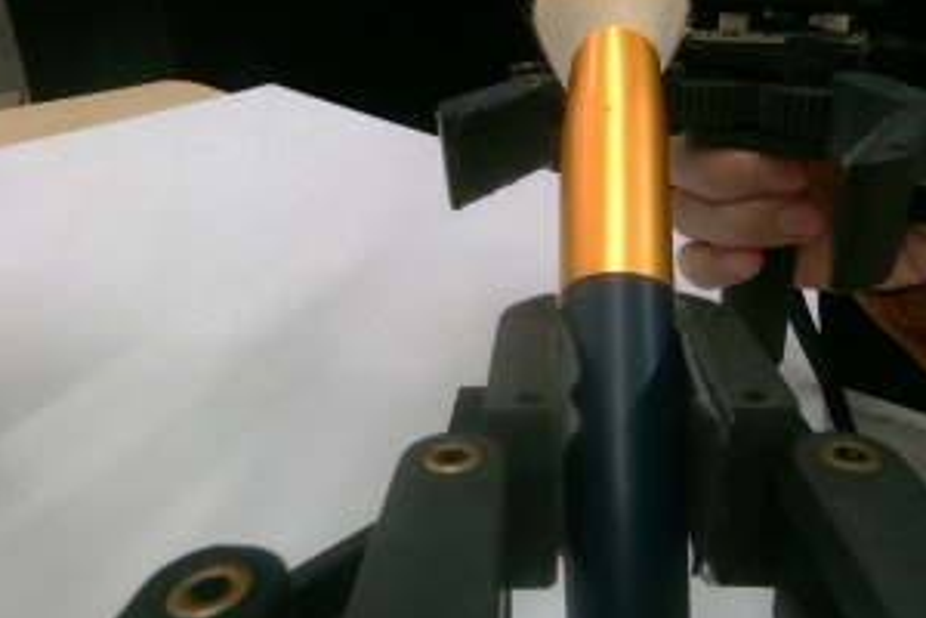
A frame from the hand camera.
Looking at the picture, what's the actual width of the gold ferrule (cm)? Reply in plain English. Roughly 1.4 cm.
